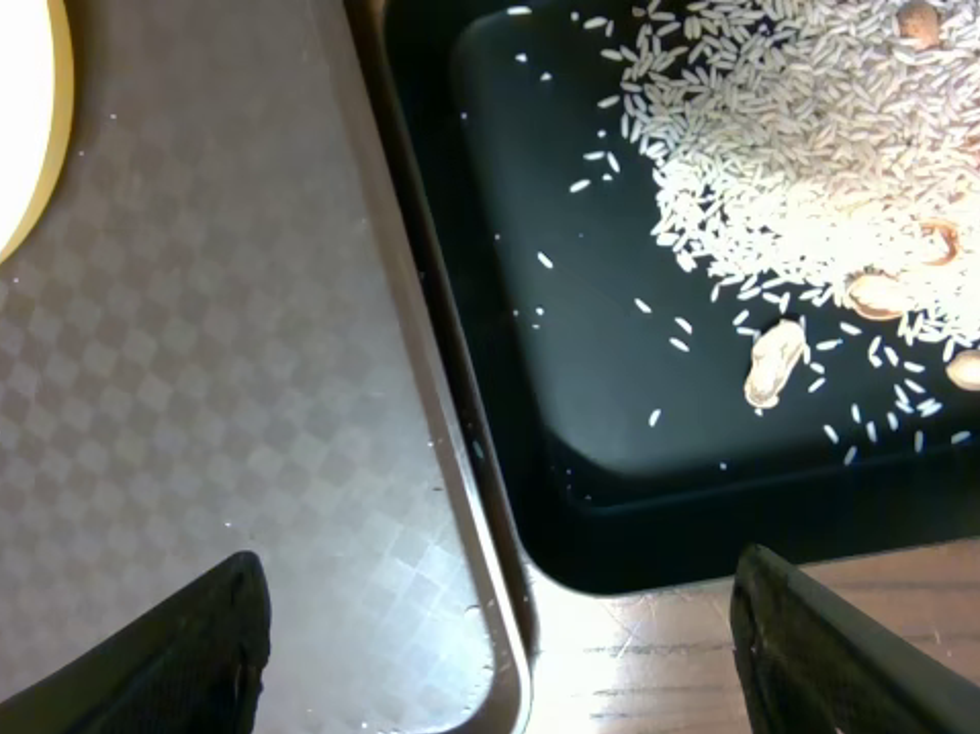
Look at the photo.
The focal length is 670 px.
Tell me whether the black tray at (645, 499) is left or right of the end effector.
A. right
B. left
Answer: A
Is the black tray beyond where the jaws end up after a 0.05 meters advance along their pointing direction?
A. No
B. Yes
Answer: B
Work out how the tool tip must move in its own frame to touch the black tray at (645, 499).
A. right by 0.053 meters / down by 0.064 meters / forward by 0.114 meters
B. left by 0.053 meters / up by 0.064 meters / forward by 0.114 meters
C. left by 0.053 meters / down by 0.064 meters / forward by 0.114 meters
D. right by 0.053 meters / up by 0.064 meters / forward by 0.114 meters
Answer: A
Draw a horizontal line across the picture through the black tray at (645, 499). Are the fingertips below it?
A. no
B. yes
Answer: B
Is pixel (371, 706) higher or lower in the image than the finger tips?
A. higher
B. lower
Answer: B
